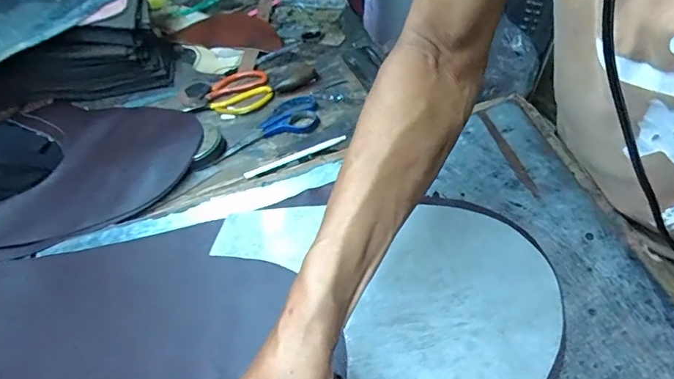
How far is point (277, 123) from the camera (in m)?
0.61
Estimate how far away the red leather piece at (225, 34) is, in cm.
85.5
